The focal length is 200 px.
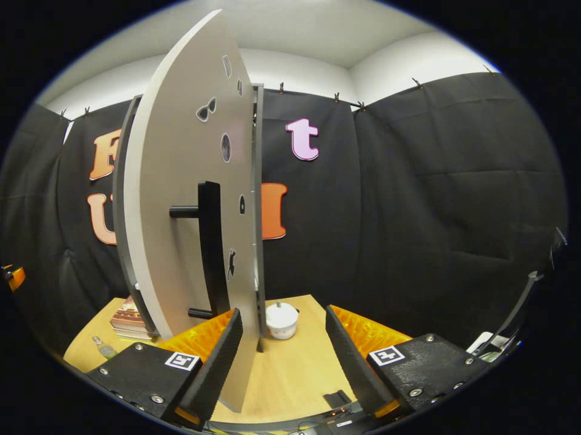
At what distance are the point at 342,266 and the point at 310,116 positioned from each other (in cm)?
111.1

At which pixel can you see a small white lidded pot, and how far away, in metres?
(281, 319), 0.633 metres

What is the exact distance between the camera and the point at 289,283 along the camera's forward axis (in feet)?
3.644

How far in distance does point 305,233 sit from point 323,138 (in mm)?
679

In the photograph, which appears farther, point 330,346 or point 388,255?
point 388,255

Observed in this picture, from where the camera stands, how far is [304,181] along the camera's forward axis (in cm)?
109.4

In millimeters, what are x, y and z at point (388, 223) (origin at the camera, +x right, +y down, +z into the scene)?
(573, 35, 1029)

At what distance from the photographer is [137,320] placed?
0.461 m

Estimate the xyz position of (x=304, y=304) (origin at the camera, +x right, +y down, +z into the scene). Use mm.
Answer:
(83, 549, 973)

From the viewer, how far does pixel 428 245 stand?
29.84 inches

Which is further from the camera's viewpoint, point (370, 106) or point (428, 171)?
point (370, 106)

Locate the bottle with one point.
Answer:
(102,348)

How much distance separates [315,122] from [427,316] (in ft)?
4.639

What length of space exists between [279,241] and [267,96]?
1040 millimetres

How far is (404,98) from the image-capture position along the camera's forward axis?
2.568 ft

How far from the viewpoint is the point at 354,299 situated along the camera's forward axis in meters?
1.220

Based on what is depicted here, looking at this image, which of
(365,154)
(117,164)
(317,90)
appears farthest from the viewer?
(317,90)

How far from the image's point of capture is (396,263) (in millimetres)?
952

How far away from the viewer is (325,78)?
1553mm
